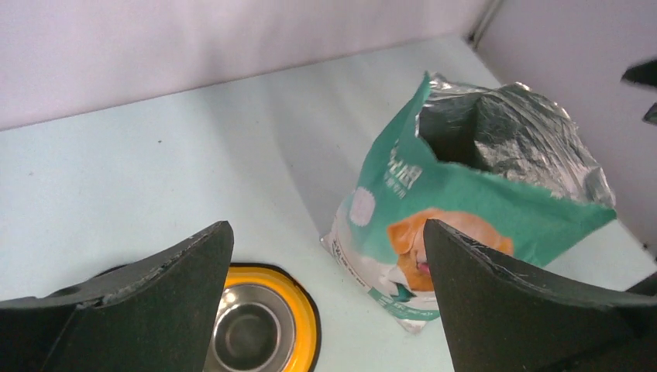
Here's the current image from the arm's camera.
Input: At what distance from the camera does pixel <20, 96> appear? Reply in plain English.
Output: Relative to the camera, pixel <20, 96> sits at a depth of 572 mm.
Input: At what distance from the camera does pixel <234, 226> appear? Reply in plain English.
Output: Relative to the camera, pixel <234, 226> sits at a depth of 573 mm.
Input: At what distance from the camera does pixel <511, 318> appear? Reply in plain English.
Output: Relative to the camera, pixel <511, 318> sits at a depth of 78 mm.
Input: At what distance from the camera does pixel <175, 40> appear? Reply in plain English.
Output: Relative to the camera, pixel <175, 40> sits at a depth of 604 mm.
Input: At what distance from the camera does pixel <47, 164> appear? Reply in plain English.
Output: Relative to the camera, pixel <47, 164> sits at a depth of 583 mm.
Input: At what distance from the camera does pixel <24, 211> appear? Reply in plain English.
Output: Relative to the camera, pixel <24, 211> sits at a depth of 540 mm.
